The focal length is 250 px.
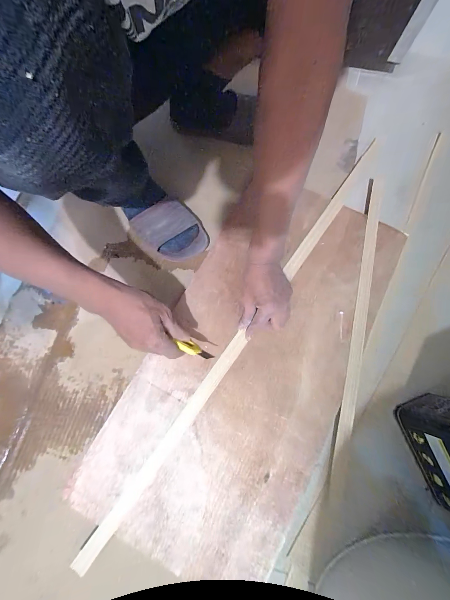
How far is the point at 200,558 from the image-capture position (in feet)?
1.187

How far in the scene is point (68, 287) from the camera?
293 millimetres

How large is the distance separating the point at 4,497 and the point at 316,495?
19.37 inches

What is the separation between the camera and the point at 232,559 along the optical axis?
1.182 ft

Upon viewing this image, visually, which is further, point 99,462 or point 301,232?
point 301,232

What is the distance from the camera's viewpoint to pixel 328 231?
1.666 ft

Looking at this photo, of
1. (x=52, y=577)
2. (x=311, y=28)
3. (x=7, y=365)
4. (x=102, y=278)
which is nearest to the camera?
(x=311, y=28)

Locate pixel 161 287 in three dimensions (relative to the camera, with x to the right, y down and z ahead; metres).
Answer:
(-0.122, -0.025, 0.485)

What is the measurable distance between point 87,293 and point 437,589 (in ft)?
2.030

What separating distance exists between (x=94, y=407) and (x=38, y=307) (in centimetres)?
21.6

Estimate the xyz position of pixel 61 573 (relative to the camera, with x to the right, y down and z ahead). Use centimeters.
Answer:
(-23.5, 39.4, 36.0)

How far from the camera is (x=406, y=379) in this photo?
1.497 feet

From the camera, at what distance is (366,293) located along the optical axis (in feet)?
1.573

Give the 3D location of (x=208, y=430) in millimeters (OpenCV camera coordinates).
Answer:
(-27, 213, 406)

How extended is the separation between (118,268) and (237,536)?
48.4 centimetres

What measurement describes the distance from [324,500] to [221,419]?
20.3 cm

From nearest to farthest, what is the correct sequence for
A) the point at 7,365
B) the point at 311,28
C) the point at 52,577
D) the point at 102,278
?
1. the point at 311,28
2. the point at 102,278
3. the point at 52,577
4. the point at 7,365

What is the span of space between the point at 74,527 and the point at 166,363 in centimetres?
26.6

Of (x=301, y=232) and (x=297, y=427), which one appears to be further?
(x=301, y=232)

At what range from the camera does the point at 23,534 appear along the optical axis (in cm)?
37.3

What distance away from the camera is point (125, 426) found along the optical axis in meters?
0.404

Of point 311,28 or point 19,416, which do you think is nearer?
point 311,28

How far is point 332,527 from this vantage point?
1.271 ft
